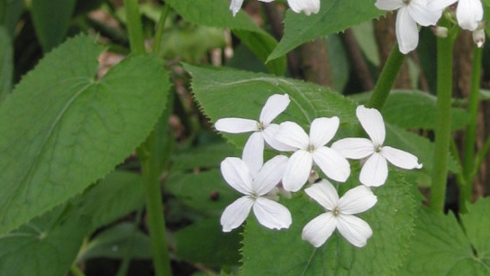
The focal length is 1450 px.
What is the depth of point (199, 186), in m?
0.61
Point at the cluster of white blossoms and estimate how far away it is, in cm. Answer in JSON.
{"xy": [308, 171], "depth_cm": 40.5}
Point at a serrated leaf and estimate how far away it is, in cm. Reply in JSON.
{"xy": [212, 13], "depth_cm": 55.2}
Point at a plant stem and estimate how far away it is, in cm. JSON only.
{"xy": [140, 50], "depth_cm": 56.1}
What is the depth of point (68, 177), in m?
0.49
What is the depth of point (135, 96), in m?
0.52
